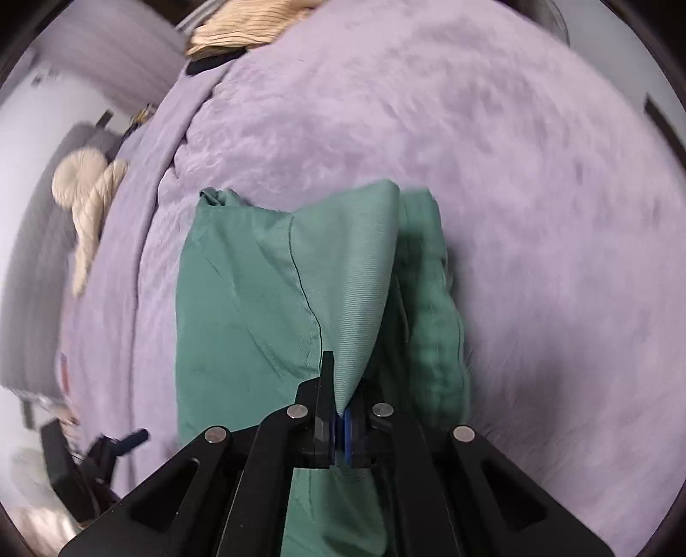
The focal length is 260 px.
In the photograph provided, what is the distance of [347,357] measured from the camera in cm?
9.5

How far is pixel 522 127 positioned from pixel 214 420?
36.2cm

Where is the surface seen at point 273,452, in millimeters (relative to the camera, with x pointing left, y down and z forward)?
(17, 43, 60)

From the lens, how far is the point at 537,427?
112mm

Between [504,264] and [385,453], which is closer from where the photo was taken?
[385,453]

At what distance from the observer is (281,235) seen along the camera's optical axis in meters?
0.173

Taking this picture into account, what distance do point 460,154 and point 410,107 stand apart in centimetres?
8.2

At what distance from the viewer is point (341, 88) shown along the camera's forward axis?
259 millimetres

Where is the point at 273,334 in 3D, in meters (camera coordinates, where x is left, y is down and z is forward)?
(0.042, 0.027, 0.172)

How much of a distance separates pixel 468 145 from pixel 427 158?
0.039 meters

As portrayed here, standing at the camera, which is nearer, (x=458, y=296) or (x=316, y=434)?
(x=316, y=434)

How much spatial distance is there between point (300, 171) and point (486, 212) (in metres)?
0.174

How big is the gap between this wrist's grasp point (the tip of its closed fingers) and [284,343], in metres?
0.052

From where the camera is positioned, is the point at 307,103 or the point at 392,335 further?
the point at 307,103

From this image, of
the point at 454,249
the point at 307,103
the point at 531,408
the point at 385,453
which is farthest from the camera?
the point at 307,103

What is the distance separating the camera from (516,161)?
15.2 cm

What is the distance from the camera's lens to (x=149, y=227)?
41.6 centimetres

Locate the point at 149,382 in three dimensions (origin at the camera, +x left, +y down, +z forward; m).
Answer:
(0.296, 0.141, 0.325)

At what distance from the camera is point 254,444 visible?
0.063 metres

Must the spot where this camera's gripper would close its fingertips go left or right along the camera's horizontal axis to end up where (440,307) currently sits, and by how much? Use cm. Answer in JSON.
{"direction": "right", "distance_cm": 5.2}

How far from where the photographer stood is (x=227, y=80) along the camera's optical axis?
499mm

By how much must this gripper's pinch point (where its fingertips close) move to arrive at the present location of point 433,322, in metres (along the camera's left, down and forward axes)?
(-0.048, -0.022, -0.001)

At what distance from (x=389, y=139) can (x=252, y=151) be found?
0.588 ft

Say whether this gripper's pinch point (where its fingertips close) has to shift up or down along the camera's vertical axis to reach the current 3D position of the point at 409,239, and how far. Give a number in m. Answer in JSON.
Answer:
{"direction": "up", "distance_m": 0.067}

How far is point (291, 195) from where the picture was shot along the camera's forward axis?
0.782ft

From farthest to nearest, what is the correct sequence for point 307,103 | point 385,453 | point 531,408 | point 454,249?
point 307,103 > point 454,249 > point 531,408 > point 385,453

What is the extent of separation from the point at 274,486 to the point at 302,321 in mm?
120
